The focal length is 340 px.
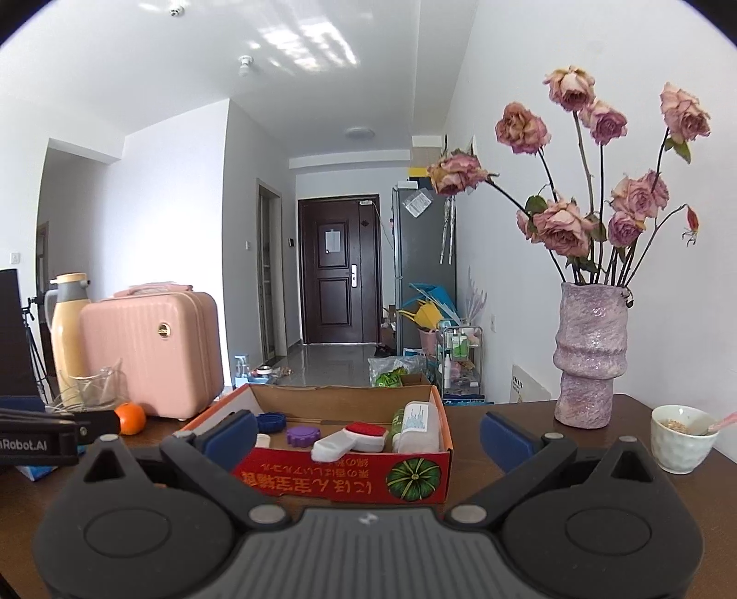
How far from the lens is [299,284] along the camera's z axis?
485.1cm

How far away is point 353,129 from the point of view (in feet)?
11.359

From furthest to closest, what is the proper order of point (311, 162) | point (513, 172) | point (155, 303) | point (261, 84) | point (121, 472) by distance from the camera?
point (311, 162)
point (261, 84)
point (513, 172)
point (155, 303)
point (121, 472)

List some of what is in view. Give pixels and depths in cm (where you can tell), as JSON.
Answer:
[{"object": "red cardboard box", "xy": [322, 474], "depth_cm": 34.9}, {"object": "purple cap", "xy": [302, 436], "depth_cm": 49.6}, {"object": "white-and-red brush", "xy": [354, 439]}, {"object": "blue cap", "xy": [272, 422], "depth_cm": 53.4}, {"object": "small white bowl", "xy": [681, 437]}, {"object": "white bottle", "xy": [417, 425], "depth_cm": 36.1}]

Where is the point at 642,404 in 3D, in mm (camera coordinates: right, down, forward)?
(570, 150, 537)

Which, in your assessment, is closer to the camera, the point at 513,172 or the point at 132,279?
the point at 513,172

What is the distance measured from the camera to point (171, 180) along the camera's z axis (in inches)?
100.31

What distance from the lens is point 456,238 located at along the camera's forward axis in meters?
2.949

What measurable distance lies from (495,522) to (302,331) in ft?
16.512

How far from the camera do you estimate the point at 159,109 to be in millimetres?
2259

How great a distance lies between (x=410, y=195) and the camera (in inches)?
114.73

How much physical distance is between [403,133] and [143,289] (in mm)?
3819

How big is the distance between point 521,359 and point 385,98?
2.740m

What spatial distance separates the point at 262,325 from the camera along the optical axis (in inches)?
146.08

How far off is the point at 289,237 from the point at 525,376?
3.857 m

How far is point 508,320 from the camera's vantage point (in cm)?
157.7

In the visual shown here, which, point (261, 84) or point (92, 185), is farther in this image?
point (92, 185)

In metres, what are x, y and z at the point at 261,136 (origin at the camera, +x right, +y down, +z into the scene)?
(-1.215, -2.196, 3.254)
